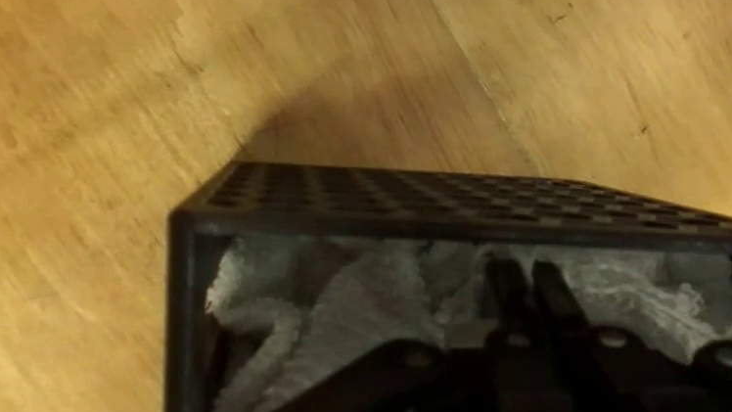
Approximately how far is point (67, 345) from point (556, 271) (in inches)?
7.46

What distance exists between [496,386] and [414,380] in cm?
1.5

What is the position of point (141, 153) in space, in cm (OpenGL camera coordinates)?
(-8.0, 1.9, -25.9)

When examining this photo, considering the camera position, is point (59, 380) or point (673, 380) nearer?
point (673, 380)

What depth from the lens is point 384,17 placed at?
0.858 feet

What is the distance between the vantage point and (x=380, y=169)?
0.876 feet

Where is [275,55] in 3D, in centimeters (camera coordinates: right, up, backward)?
(-3.2, 5.4, -25.9)

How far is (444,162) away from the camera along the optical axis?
27.2 centimetres

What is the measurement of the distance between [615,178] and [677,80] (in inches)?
1.76

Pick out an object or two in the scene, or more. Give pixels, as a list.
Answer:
- white towel (370,296)

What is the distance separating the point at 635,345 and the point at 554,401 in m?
0.03

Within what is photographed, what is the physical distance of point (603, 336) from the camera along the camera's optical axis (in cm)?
12.8

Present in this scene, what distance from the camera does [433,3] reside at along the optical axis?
0.26 meters

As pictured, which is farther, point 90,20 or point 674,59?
point 674,59

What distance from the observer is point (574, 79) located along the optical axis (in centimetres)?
27.2

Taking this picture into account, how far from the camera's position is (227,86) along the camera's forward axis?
0.26 metres

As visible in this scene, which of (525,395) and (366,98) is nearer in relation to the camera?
(525,395)

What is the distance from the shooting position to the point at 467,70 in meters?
0.27
